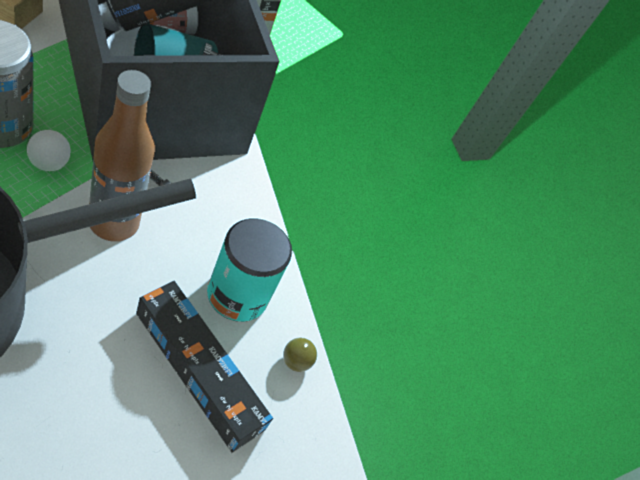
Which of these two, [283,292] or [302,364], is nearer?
[302,364]

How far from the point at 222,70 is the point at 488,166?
5.433ft

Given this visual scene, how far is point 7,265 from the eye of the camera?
820mm

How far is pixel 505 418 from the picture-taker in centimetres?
189.9

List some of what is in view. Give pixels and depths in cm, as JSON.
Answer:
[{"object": "ball", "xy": [48, 150], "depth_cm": 86.9}, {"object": "can", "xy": [248, 269], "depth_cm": 78.4}]

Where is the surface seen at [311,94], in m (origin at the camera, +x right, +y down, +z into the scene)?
(-0.026, -0.445, 2.328)

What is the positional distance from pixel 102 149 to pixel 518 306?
5.162 feet

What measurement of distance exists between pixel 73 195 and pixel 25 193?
2.08 inches

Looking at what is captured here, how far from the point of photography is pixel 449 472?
1.772 m

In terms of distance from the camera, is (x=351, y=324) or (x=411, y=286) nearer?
(x=351, y=324)

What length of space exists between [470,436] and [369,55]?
129.1 cm

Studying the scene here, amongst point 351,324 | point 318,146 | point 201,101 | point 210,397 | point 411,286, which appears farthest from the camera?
point 318,146

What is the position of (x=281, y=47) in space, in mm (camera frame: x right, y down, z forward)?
(-58, -290, 1148)

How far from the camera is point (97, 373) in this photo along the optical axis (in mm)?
790

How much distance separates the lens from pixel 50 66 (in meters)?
0.994

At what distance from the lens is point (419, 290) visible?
6.688ft

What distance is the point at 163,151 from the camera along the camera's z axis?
95.2cm

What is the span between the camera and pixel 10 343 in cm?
77.3
